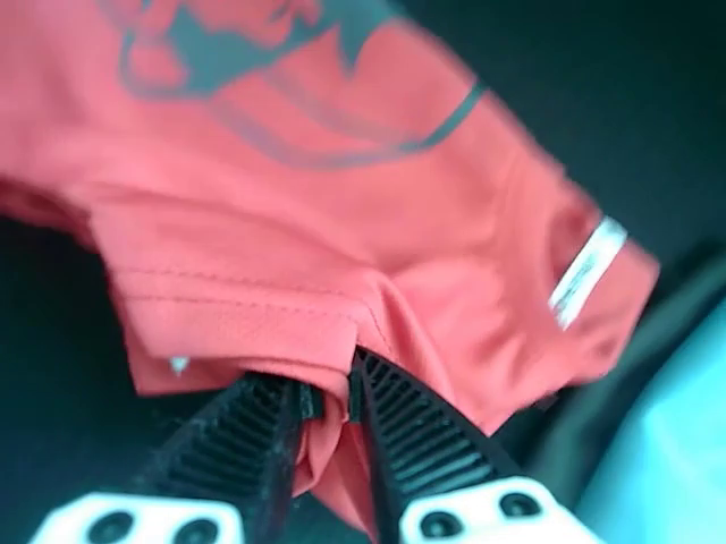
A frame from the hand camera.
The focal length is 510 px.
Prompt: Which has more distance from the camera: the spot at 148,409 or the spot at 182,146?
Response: The spot at 148,409.

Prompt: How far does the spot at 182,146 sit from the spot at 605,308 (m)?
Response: 0.163 m.

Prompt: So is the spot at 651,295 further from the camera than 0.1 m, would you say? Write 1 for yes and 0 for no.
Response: 1

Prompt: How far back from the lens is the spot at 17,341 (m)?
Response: 0.167 m.

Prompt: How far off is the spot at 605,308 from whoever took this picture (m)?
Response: 0.200 m.

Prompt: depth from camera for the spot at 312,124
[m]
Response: 0.170 m.

